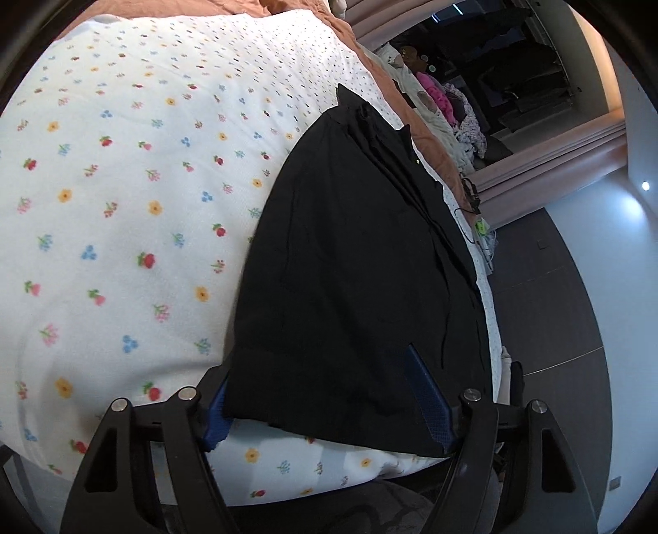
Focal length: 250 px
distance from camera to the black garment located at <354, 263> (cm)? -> 18.2 centimetres
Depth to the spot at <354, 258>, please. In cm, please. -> 18.6 centimetres
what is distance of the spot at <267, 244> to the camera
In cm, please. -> 13.4 centimetres
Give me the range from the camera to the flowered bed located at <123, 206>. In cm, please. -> 8.0 centimetres
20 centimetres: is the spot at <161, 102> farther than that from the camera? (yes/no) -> No
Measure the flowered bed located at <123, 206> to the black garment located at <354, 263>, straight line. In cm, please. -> 15.0 centimetres
